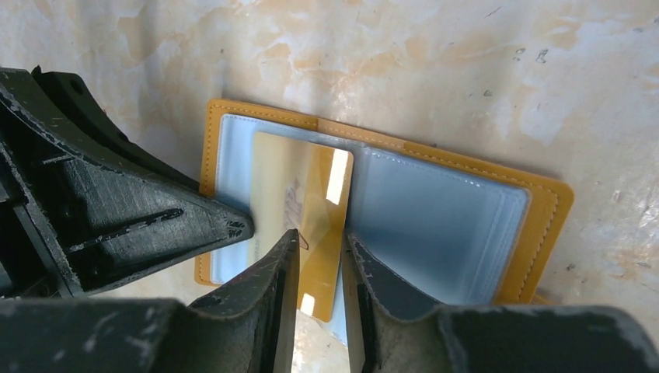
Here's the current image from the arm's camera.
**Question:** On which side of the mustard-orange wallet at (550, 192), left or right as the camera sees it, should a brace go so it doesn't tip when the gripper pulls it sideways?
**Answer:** left

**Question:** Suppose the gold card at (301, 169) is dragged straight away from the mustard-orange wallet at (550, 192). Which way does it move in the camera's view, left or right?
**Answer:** left

